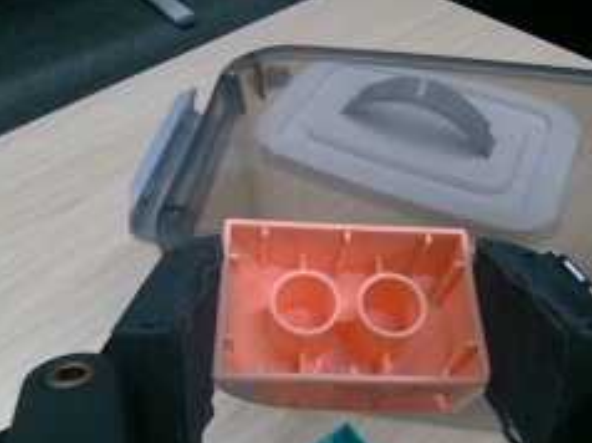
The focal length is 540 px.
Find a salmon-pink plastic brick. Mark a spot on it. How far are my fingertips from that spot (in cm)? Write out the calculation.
Where the fingertips would meet: pixel (348, 290), depth ≈ 11.4 cm
Salmon-pink plastic brick: pixel (349, 334), depth ≈ 10.1 cm
Ahead = object depth − fingertip depth = 10.1 − 11.4 = -1.3 cm
Right of the fingertips ≈ -0.1 cm
Down from the fingertips ≈ 0.7 cm
Straight-line distance = √(ahead² + right² + down²) = √((-1.3)² + (-0.1)² + 0.7²) = 1.5 cm
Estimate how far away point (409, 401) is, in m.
0.094
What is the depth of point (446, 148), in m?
0.421
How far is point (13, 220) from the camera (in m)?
0.387
